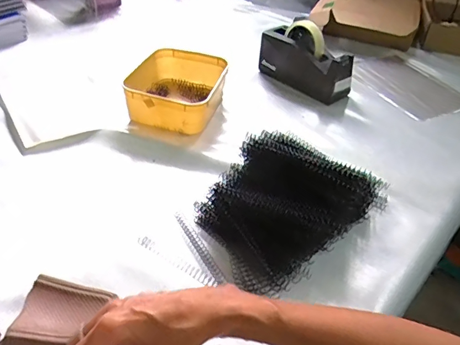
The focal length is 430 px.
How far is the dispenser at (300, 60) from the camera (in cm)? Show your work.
Edge pixels: (261, 39), (351, 84)
True size ≈ 20.8 cm
Size in the image = sqrt((351 - 261)^2 + (84 - 39)^2) = 101 px
Depth = focal length * true size / size in the image = 430 * 20.8 / 101 = 88.6 cm
